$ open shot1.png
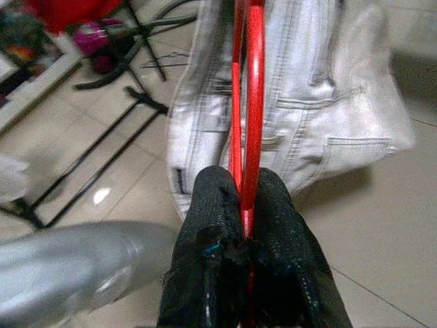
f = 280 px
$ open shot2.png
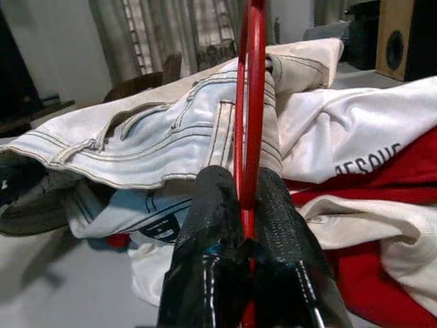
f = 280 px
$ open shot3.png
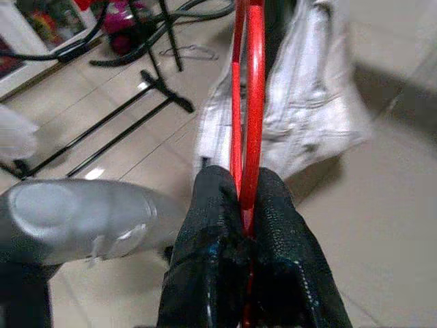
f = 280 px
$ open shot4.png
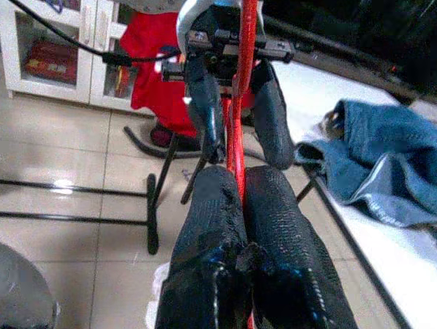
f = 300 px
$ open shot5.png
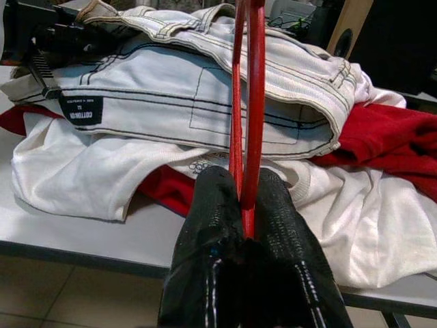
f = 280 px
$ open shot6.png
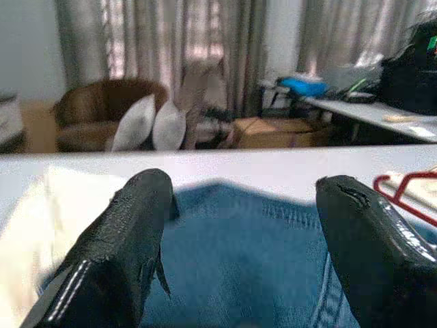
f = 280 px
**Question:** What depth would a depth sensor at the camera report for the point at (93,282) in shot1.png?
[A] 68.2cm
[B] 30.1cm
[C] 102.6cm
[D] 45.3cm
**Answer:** [B] 30.1cm

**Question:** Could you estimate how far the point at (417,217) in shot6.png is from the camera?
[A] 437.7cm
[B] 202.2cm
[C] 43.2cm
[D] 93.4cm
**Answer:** [C] 43.2cm

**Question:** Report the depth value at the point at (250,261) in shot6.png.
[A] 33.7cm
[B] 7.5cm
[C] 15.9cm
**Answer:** [C] 15.9cm

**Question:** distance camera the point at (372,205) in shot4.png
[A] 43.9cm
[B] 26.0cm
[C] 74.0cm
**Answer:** [A] 43.9cm

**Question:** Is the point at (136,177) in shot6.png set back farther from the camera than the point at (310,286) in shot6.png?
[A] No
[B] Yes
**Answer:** [A] No

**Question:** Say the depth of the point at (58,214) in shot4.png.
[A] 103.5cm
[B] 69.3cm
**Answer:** [A] 103.5cm

